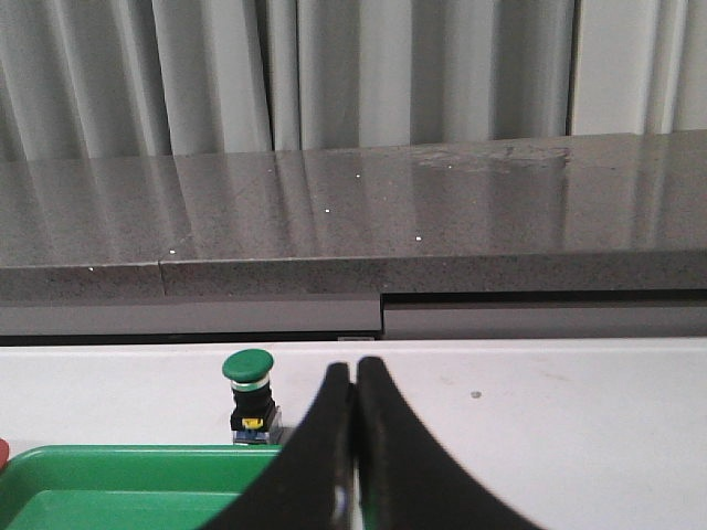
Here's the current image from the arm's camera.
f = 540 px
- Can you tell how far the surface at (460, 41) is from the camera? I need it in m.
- I'd estimate 0.981 m.
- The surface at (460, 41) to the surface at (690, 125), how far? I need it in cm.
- I'd say 45.8 cm.
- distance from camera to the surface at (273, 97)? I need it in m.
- About 1.025 m from the camera.
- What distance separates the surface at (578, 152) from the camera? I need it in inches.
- I'd say 36.0 in.
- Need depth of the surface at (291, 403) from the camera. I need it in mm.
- I'd say 484 mm.
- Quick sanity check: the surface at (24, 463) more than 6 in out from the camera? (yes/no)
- yes
